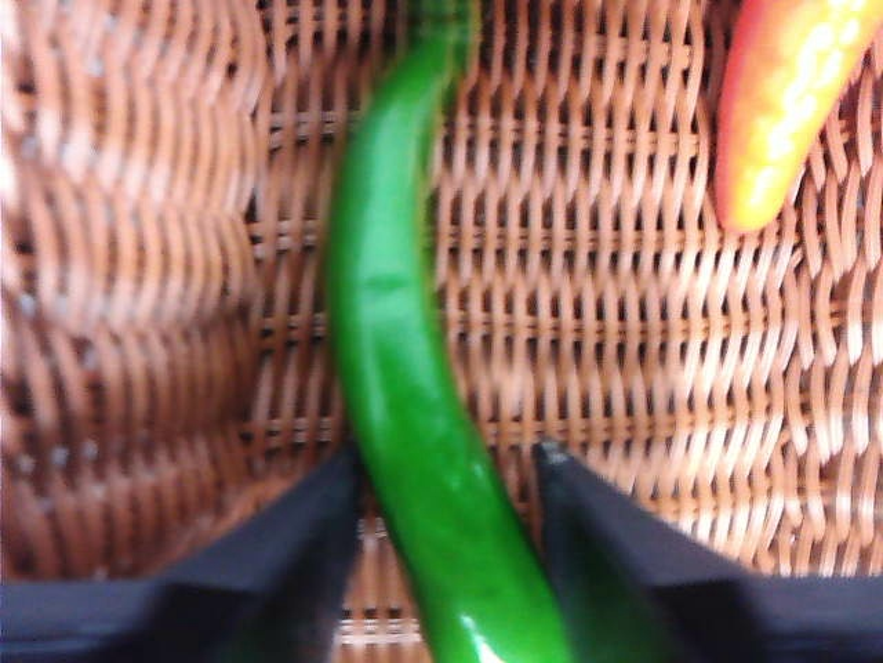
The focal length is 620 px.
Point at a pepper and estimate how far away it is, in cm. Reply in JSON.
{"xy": [795, 51], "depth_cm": 12.7}
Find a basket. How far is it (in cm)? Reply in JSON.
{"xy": [704, 359], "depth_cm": 15.3}
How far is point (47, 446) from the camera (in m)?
0.09
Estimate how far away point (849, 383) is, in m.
0.15
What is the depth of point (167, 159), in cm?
11.7
